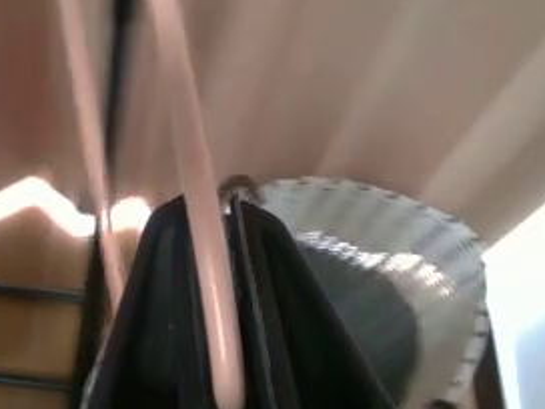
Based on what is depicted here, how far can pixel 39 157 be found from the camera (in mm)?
1117

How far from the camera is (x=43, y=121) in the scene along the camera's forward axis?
3.377 feet

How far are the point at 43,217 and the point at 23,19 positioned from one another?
40.1 centimetres

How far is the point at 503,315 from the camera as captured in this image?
3.890 feet

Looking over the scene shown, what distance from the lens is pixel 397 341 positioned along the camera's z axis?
934mm

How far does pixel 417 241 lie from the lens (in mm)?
894

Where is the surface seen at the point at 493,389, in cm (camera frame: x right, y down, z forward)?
(38.0, 32.5, 118.3)

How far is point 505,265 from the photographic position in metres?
1.184

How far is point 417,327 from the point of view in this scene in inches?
35.82

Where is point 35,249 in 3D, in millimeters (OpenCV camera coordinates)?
(-419, 79, 1095)

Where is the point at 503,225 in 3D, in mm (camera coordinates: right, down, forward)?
(390, 39, 1188)

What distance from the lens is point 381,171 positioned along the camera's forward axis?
121.2cm

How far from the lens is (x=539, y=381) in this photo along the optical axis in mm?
1092
